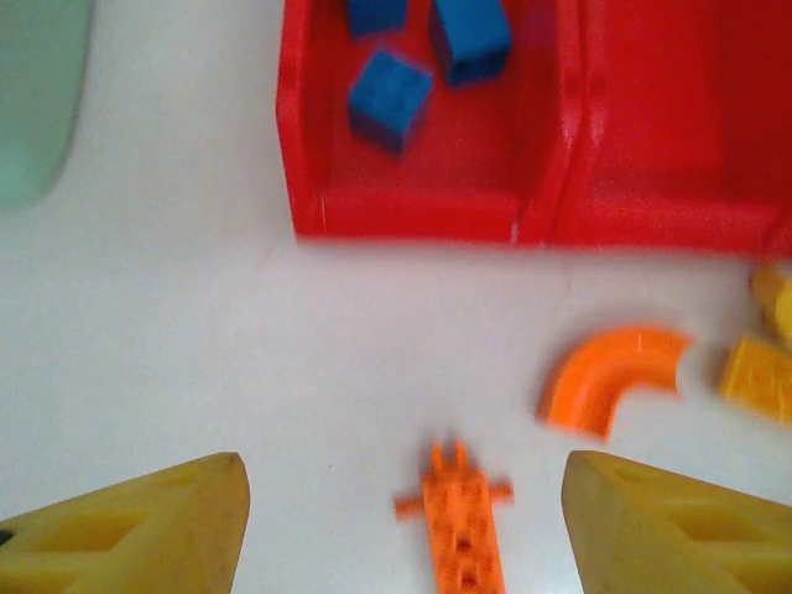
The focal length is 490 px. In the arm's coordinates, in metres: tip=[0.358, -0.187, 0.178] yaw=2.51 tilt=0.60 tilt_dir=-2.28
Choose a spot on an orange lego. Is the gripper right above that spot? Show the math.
Orange lego: pixel (458, 498)
Spot straight below the gripper: (389, 410)
Error right in the image ≈ 0.032 m
Error up in the image ≈ -0.040 m
Image right, in the arm's axes = (cos(yaw), sin(yaw)) = (cos(2.51), sin(2.51)) = (-0.807, 0.590)
Image up, in the arm's axes = (-sin(yaw), cos(yaw)) = (-0.590, -0.807)
Move = error right × image right + error up × image up = 0.032 × (-0.807, 0.590) + (-0.040) × (-0.590, -0.807) = (-0.002, 0.051) m
New position = tip + move = (0.358, -0.187) + (-0.002, 0.051) = (0.356, -0.136) m
Length of the move = √((-0.002)² + 0.051²) = 0.051 m
Lined up (within 0.02 m)? 0.051 ≥ 0.02, so no
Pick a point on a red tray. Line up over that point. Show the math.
Red tray: pixel (634, 124)
Spot straight below the gripper: (389, 410)
Error right in the image ≈ 0.138 m
Error up in the image ≈ 0.155 m
Image right, in the arm's axes = (cos(yaw), sin(yaw)) = (cos(2.51), sin(2.51)) = (-0.807, 0.590)
Image up, in the arm's axes = (-sin(yaw), cos(yaw)) = (-0.590, -0.807)
Move = error right × image right + error up × image up = 0.138 × (-0.807, 0.590) + 0.155 × (-0.590, -0.807) = (-0.203, -0.044) m
New position = tip + move = (0.358, -0.187) + (-0.203, -0.044) = (0.155, -0.231) m
Length of the move = √((-0.203)² + (-0.044)²) = 0.208 m
Lined up already (within 0.02 m)? 0.208 ≥ 0.02, so no
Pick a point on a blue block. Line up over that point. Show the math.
Blue block: pixel (389, 98)
Spot straight below the gripper: (389, 410)
Error right in the image ≈ 0.000 m
Error up in the image ≈ 0.147 m
Image right, in the arm's axes = (cos(yaw), sin(yaw)) = (cos(2.51), sin(2.51)) = (-0.807, 0.590)
Image up, in the arm's axes = (-sin(yaw), cos(yaw)) = (-0.590, -0.807)
Move = error right × image right + error up × image up = 0.000 × (-0.807, 0.590) + 0.147 × (-0.590, -0.807) = (-0.087, -0.119) m
New position = tip + move = (0.358, -0.187) + (-0.087, -0.119) = (0.271, -0.306) m
Length of the move = √((-0.087)² + (-0.119)²) = 0.147 m
Lined up already (within 0.02 m)? 0.147 ≥ 0.02, so no
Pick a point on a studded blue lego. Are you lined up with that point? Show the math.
Studded blue lego: pixel (468, 30)
Spot straight below the gripper: (389, 410)
Error right in the image ≈ 0.040 m
Error up in the image ≈ 0.187 m
Image right, in the arm's axes = (cos(yaw), sin(yaw)) = (cos(2.51), sin(2.51)) = (-0.807, 0.590)
Image up, in the arm's axes = (-sin(yaw), cos(yaw)) = (-0.590, -0.807)
Move = error right × image right + error up × image up = 0.040 × (-0.807, 0.590) + 0.187 × (-0.590, -0.807) = (-0.143, -0.127) m
New position = tip + move = (0.358, -0.187) + (-0.143, -0.127) = (0.215, -0.314) m
Length of the move = √((-0.143)² + (-0.127)²) = 0.191 m
Lined up (within 0.02 m)? 0.191 ≥ 0.02, so no
